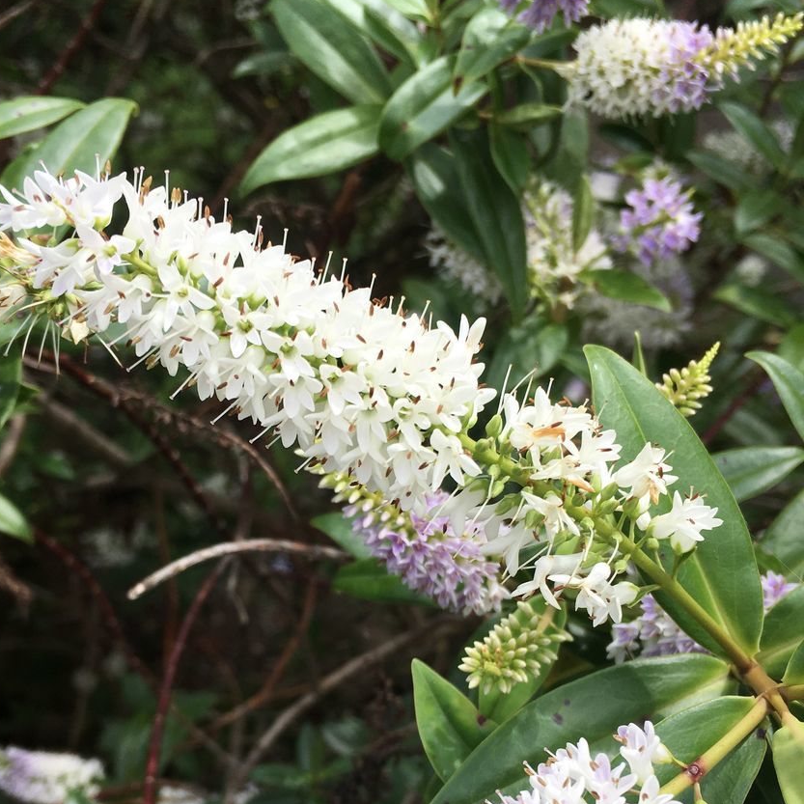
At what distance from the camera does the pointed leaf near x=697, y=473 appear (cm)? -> 27.0 cm
